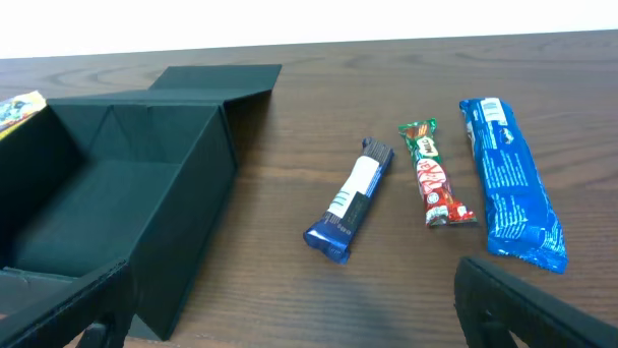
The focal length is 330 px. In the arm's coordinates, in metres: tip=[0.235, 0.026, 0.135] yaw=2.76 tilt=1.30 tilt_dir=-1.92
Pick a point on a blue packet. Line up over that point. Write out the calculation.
Blue packet: at (523, 226)
Going straight down, the gripper lands: below the image
Error right in the image ≈ 0.151 m
Error up in the image ≈ 0.098 m
Image right, in the arm's axes = (cos(yaw), sin(yaw)) = (cos(2.76), sin(2.76)) = (-0.928, 0.372)
Image up, in the arm's axes = (-sin(yaw), cos(yaw)) = (-0.372, -0.928)
Move = error right × image right + error up × image up = 0.151 × (-0.928, 0.372) + 0.098 × (-0.372, -0.928) = (-0.177, -0.035) m
Goal = tip + move = (0.235, 0.026) + (-0.177, -0.035) = (0.058, -0.009) m
Distance to move = √((-0.177)² + (-0.035)²) = 0.180 m
Lined up before moving (within 0.02 m)? 0.180 ≥ 0.02, so no
